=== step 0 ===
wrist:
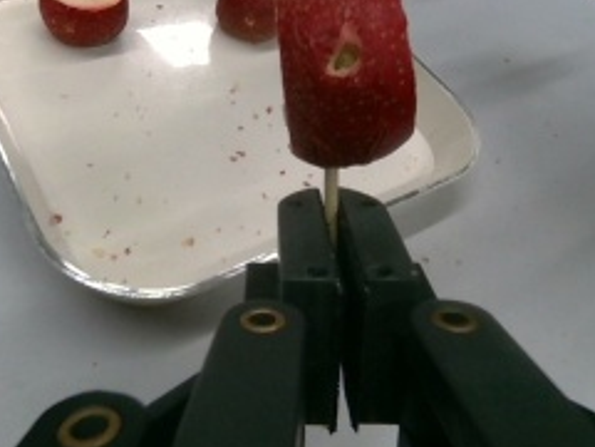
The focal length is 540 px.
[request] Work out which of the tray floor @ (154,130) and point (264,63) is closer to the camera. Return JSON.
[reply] {"answer": "tray floor @ (154,130)"}
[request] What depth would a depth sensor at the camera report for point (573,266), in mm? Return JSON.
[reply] {"answer_mm": 192}
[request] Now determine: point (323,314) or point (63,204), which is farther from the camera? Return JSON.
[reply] {"answer": "point (63,204)"}
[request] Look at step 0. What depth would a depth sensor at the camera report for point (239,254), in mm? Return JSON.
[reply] {"answer_mm": 152}
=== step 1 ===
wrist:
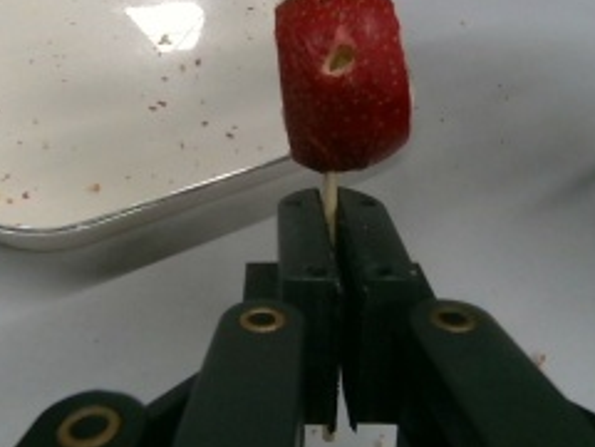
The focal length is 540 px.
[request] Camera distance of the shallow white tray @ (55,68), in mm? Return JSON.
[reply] {"answer_mm": 162}
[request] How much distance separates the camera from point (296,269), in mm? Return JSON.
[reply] {"answer_mm": 80}
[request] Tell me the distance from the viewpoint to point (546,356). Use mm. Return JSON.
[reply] {"answer_mm": 156}
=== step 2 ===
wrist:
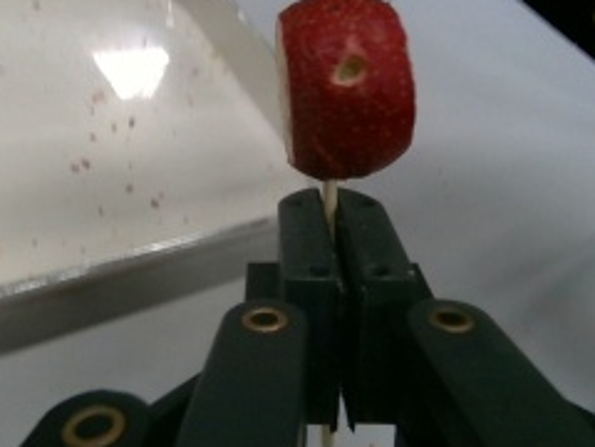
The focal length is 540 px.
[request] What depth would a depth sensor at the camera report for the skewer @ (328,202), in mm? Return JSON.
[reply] {"answer_mm": 99}
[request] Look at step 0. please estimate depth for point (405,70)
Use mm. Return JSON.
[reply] {"answer_mm": 78}
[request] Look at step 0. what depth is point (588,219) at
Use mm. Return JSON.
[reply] {"answer_mm": 210}
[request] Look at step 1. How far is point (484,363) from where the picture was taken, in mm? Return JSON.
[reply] {"answer_mm": 63}
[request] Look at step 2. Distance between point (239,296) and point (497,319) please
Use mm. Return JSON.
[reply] {"answer_mm": 94}
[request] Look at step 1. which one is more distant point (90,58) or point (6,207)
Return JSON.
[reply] {"answer": "point (90,58)"}
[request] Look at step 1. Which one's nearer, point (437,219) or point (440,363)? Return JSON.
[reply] {"answer": "point (440,363)"}
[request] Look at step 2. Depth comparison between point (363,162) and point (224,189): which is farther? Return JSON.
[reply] {"answer": "point (224,189)"}
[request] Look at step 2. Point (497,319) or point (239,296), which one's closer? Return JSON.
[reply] {"answer": "point (239,296)"}
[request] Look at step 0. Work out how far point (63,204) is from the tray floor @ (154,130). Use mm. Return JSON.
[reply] {"answer_mm": 40}
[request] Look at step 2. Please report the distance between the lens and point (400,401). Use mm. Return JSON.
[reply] {"answer_mm": 77}
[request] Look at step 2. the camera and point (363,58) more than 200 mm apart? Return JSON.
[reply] {"answer": false}
